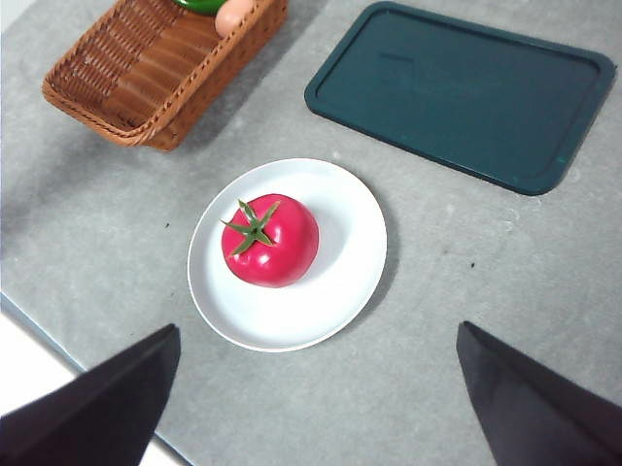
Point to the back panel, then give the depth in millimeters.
Not visible.
Is there a tomato in view? Yes or no?
Yes.
between the plate and point 17,216 which is further from camera
Point 17,216.
